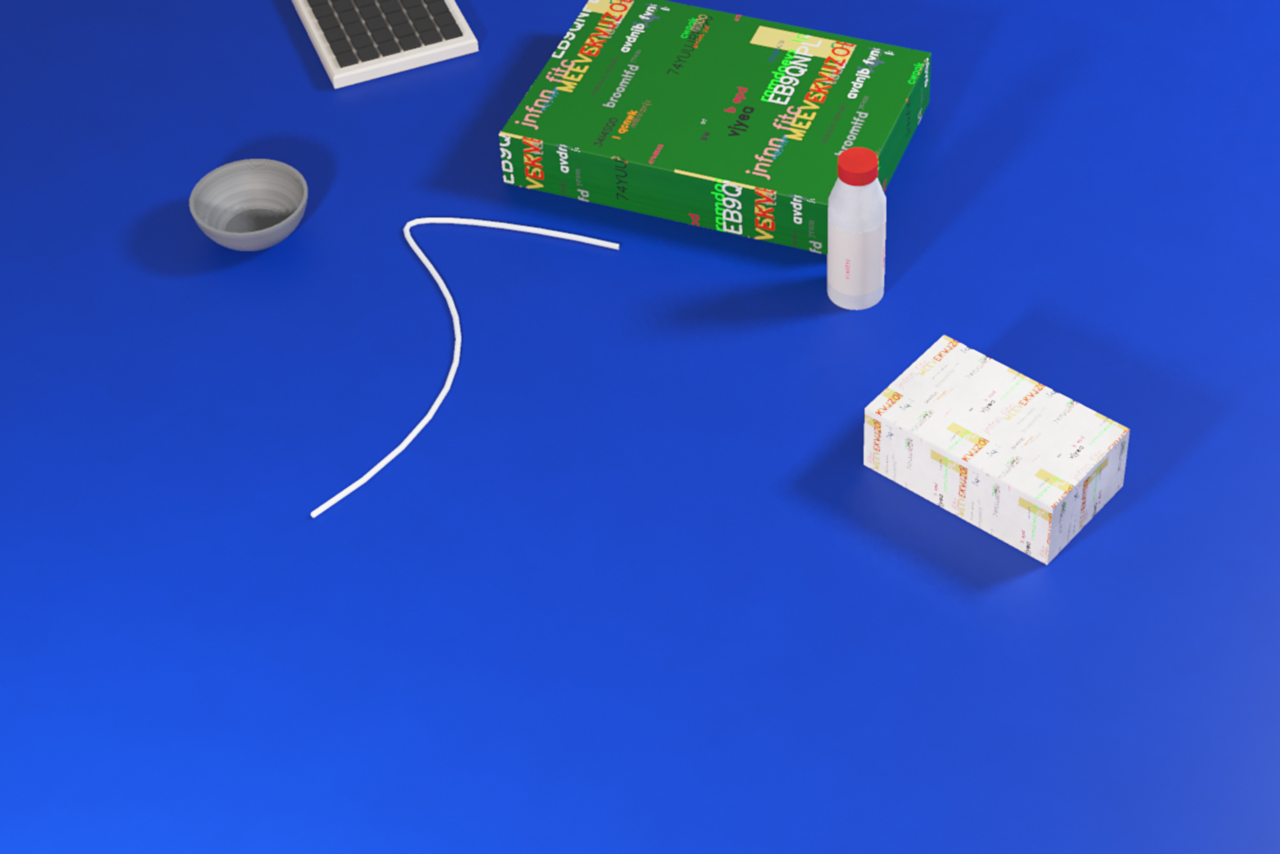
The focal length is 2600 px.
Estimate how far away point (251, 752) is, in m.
1.729
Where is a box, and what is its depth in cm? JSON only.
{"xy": [712, 117], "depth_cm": 209.9}
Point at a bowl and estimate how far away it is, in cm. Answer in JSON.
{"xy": [249, 203], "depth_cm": 212.0}
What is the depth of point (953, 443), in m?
1.820
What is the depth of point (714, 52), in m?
2.160
